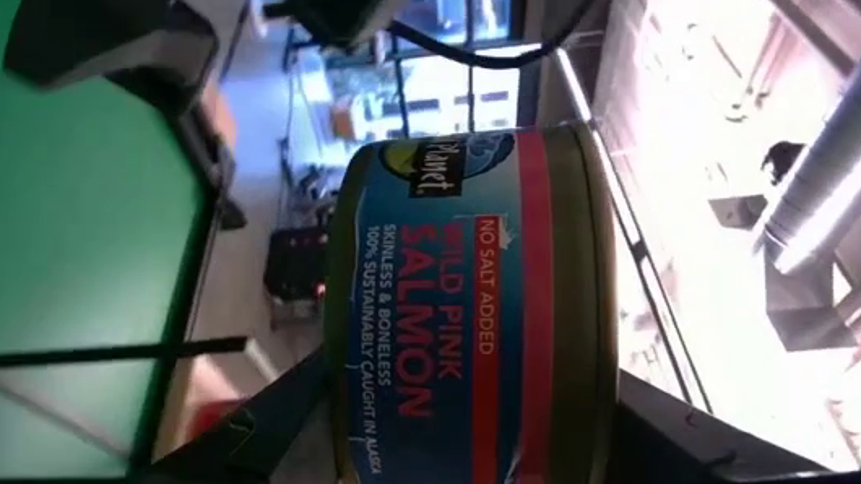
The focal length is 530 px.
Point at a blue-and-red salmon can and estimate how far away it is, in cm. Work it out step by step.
Pixel: (470, 307)
Edges: (327, 336), (615, 327)
Apparent size = sqrt((615 - 327)^2 + (336 - 327)^2) = 288 px
Physical size: about 4.4 cm
Distance = focal length * physical size / apparent size = 530 * 4.4 / 288 = 8.1 cm
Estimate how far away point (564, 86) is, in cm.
468.0
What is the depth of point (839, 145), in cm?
186.8
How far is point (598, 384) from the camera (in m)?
0.078
